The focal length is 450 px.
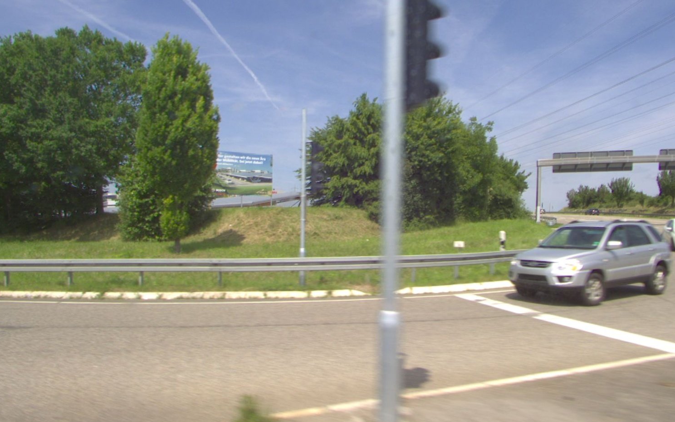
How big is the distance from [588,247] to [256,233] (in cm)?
1446

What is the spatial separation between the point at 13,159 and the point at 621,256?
94.1ft

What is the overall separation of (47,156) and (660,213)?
90.6 meters

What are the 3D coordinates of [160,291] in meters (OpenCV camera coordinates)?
(-4.29, 1.90, 10.92)

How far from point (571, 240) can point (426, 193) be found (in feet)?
59.8

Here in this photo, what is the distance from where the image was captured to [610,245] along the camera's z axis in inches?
384

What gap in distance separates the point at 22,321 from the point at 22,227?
27.7m

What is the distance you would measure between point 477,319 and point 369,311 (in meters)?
2.06

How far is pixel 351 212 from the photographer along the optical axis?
26939mm

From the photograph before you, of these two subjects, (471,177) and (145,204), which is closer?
(145,204)

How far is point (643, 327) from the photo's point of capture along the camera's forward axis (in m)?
6.95

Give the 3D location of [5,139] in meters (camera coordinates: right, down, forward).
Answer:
(-20.81, -4.23, 29.02)

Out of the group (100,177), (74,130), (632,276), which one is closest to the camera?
(632,276)

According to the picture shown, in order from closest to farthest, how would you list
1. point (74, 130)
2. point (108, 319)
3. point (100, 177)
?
point (108, 319) → point (74, 130) → point (100, 177)

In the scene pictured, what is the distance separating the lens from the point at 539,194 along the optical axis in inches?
1796

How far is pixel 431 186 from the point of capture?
97.6 ft

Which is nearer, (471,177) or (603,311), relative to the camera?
(603,311)

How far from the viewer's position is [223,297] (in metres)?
10.5

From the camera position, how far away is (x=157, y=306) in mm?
9632

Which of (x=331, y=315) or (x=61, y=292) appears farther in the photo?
(x=61, y=292)

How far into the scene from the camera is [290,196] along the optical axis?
4978 cm

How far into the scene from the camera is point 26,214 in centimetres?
3089

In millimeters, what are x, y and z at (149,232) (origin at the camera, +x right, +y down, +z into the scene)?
(-9435, 1068, 22718)
